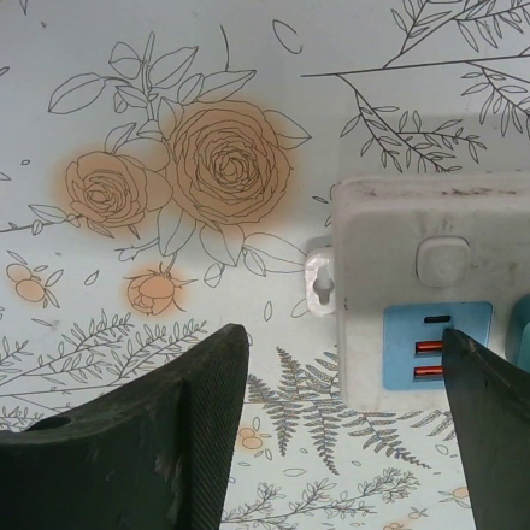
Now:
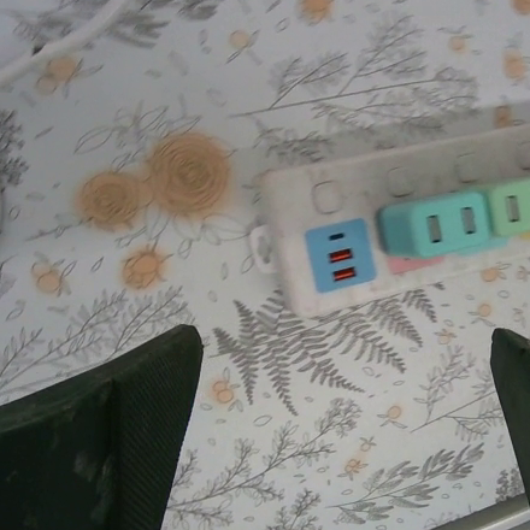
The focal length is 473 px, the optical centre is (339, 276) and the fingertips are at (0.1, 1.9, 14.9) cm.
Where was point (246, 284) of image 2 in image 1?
[296, 331]
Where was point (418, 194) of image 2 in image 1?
out of view
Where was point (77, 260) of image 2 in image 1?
[65, 269]
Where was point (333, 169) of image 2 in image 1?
[466, 217]
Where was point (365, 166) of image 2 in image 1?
[527, 222]
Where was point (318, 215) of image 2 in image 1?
[417, 286]
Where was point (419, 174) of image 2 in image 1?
out of view
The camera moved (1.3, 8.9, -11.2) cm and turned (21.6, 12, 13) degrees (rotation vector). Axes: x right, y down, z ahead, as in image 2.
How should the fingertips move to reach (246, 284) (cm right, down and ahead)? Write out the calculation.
Match in image 1: (296, 331)
Lens distortion: small
With the camera's turn undone = (296, 331) rotated by (-21.6, -12, -13) degrees = (218, 559)
Parallax in y = 559 - 284 = 275 px
Pixels from centre = 559 - 276 = 283 px
Depth = (focal length * move down - pixels from centre * move ahead) / parallax = (473 * 8.9 - 283 * (-11.2)) / 275 = (4209.7 - (-3169.6)) / 275 = 7379.3 / 275 = 26.8 cm
Right of the camera = (x - centre x) * depth / focal length = (246 - 339) * 26.8 / 473 = -5.3 cm
Down from the camera = (y - centre y) * depth / focal length = (284 - 276) * 26.8 / 473 = 0.5 cm
Offset = (right, down, depth) - fingertips = (-5.3, 0.5, 26.8) - (0.1, 1.9, 14.9) = (-5.4, -1.4, 11.9) cm
Between the fingers? no
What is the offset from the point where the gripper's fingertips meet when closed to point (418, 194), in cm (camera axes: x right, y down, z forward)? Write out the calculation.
Match in image 1: out of view, so can't triangulate
Depth: about 25.9 cm
Right of the camera = (x - centre x) * depth / focal length = (418 - 339) * 25.9 / 473 = 4.3 cm
Down from the camera = (y - centre y) * depth / focal length = (194 - 276) * 25.9 / 473 = -4.5 cm
Offset = (right, down, depth) - fingertips = (4.3, -4.5, 25.9) - (0.1, 1.9, 14.9) = (4.2, -6.4, 11.0) cm
Between the fingers? no
